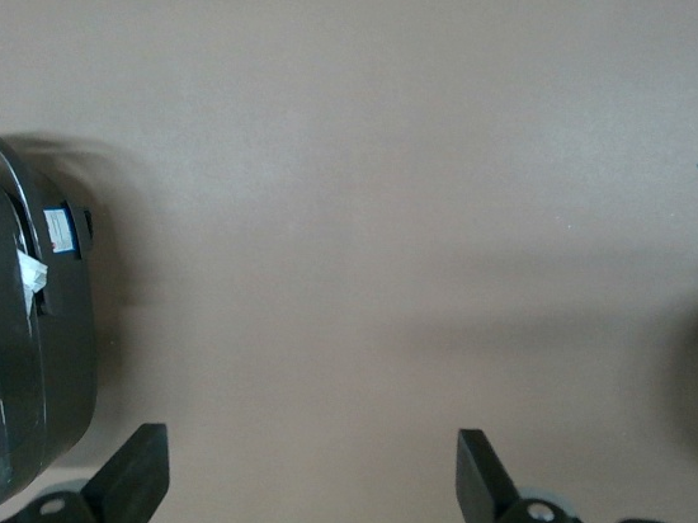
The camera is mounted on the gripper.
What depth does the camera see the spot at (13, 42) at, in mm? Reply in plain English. The distance from the camera to the spot at (13, 42) is 565 mm.
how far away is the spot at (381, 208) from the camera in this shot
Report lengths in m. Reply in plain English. The spot at (381, 208) is at a depth of 0.577 m.
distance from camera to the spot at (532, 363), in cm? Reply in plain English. Along the camera's viewing axis, the spot at (532, 363) is 59.5 cm out.
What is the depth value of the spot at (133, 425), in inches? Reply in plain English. The z-distance from the camera to the spot at (133, 425) is 24.3 in.
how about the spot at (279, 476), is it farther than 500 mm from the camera yes
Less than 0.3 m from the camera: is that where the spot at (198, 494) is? no
